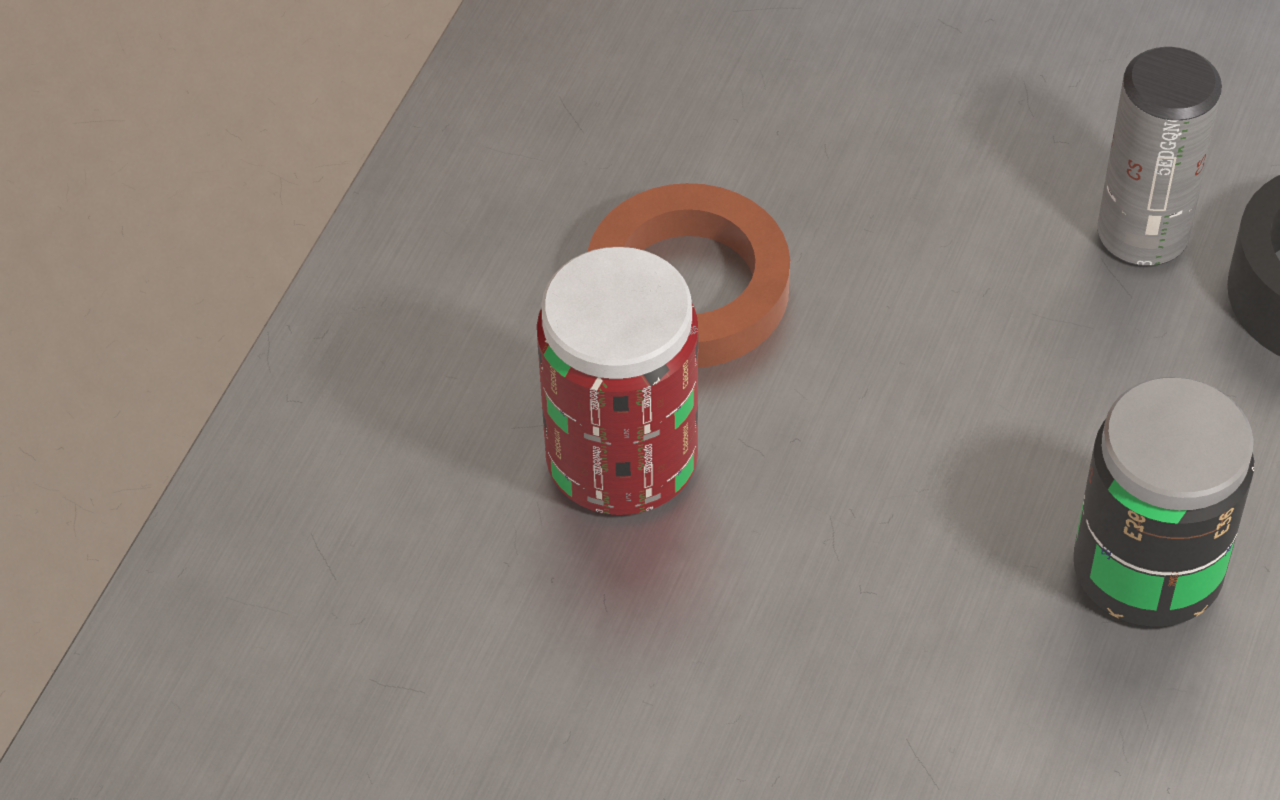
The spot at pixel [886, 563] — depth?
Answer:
1.55 m
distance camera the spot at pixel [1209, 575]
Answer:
1.49 m
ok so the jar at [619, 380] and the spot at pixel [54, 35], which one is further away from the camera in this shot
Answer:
the spot at pixel [54, 35]
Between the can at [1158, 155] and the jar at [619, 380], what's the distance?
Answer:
0.34 m
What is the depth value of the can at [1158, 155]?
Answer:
1.58 m
